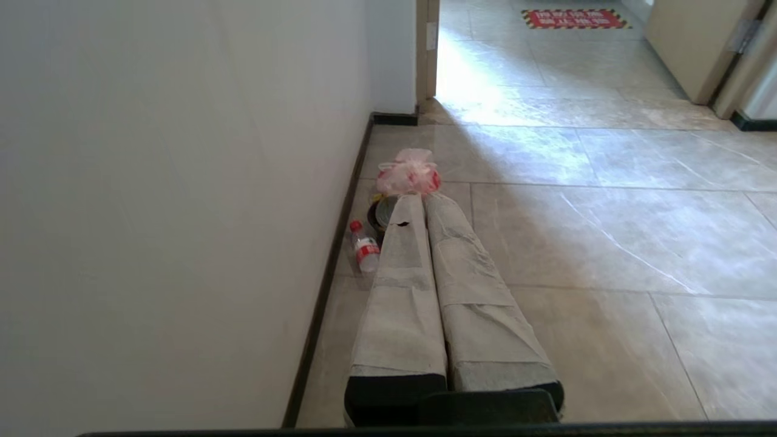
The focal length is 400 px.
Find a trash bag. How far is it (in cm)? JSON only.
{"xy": [408, 175], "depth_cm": 114.3}
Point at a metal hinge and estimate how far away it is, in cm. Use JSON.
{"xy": [748, 26], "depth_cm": 136.9}
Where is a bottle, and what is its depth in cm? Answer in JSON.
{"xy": [365, 246], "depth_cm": 99.1}
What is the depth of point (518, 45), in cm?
217.2
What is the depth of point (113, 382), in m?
0.32
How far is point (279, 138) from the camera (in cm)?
63.5
